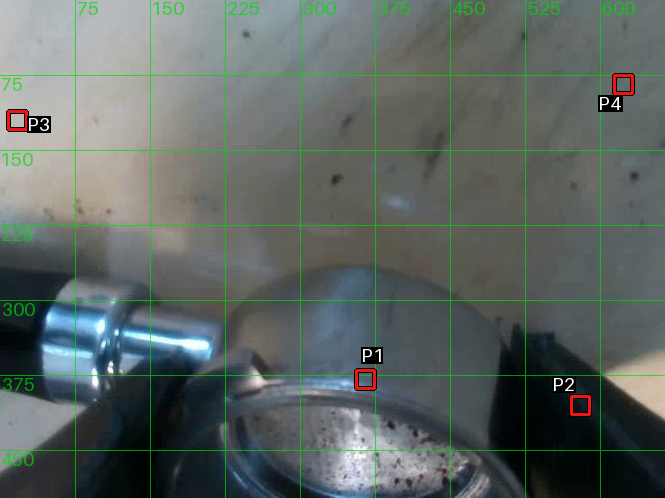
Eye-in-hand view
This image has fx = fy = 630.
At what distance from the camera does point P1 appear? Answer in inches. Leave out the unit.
3.4
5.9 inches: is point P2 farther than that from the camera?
No
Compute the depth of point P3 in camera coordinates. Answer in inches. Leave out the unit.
4.7
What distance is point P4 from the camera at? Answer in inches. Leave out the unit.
3.5
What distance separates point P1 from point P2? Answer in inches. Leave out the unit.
1.1
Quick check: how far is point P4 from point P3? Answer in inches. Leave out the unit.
4.1
